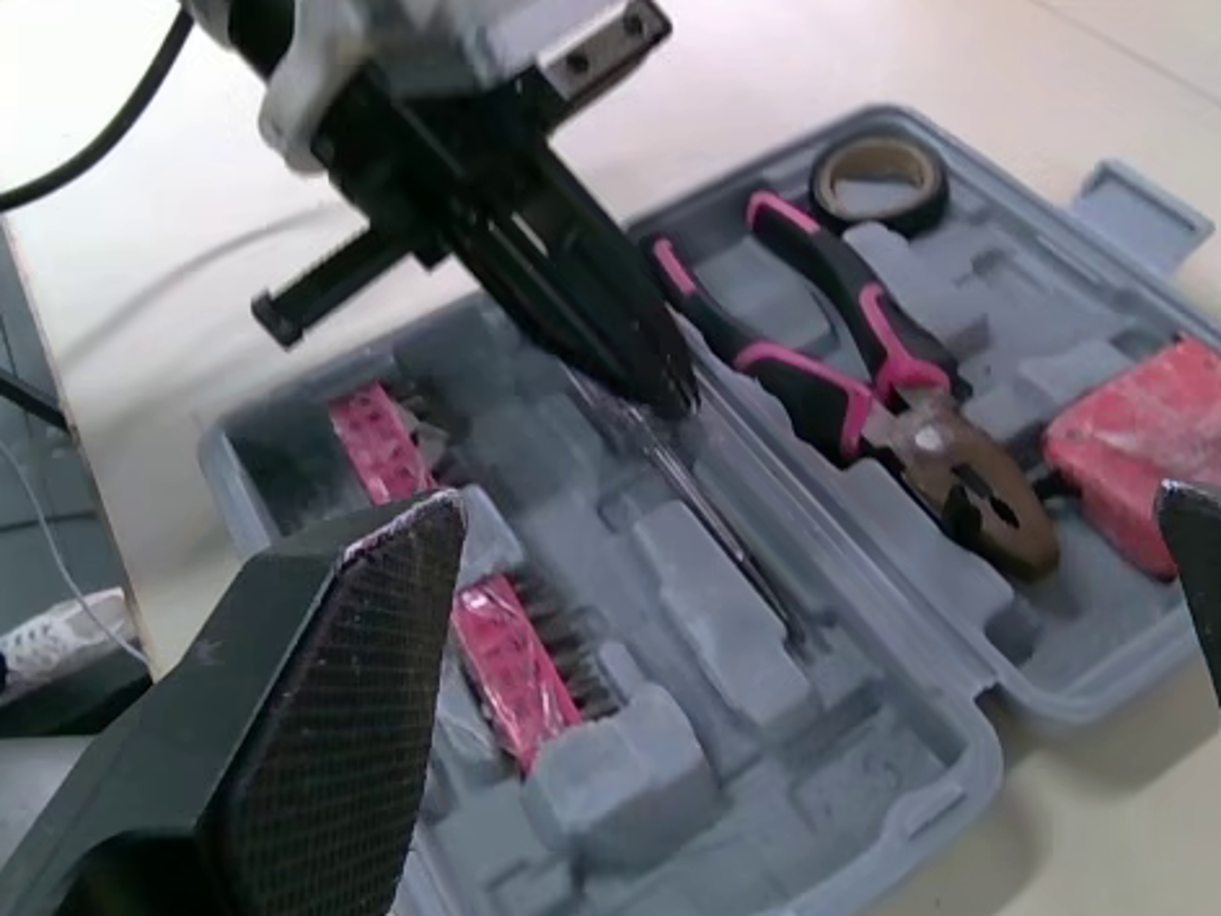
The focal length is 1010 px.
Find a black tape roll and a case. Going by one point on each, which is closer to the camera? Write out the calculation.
Black tape roll: pixel (862, 159), depth ≈ 33.6 cm
Case: pixel (598, 901), depth ≈ 20.4 cm
Compare the depths: 20.4 < 33.6
Answer: case
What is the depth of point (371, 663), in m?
0.076
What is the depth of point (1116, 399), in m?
0.255
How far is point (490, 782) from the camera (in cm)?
21.8
